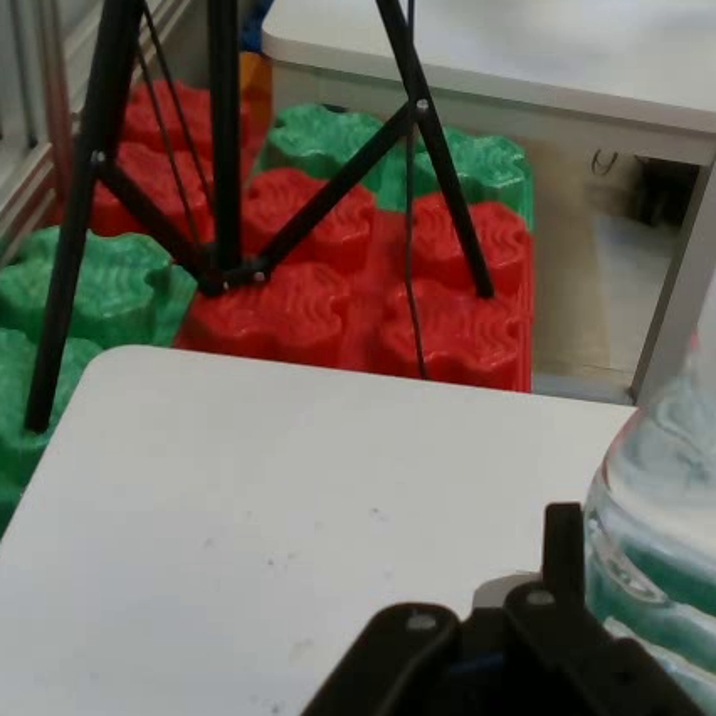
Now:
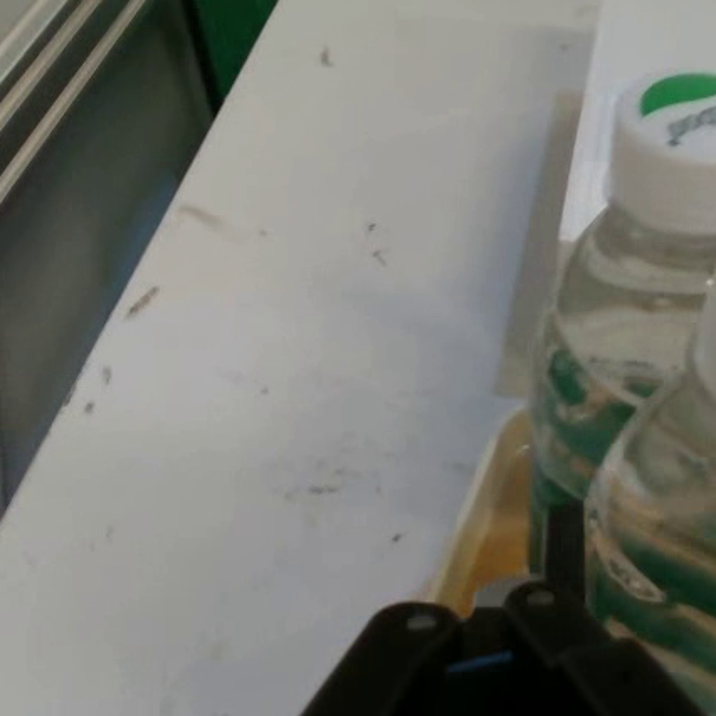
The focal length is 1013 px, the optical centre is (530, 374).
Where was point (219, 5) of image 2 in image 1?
out of view
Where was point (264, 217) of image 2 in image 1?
out of view
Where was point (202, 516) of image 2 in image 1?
out of view
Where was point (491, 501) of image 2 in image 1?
out of view
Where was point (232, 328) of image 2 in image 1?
out of view
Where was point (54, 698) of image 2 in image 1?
out of view
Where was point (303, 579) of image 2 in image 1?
out of view
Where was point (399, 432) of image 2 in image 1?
out of view
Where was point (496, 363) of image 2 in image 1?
out of view
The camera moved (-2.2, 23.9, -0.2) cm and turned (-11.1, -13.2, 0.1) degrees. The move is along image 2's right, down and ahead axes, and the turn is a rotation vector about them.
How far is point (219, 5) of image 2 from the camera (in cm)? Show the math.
Match in image 1: out of view, so can't triangulate
Estimated depth: about 75.4 cm
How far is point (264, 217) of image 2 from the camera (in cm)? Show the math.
Match in image 1: out of view, so can't triangulate
Estimated depth: about 45.7 cm
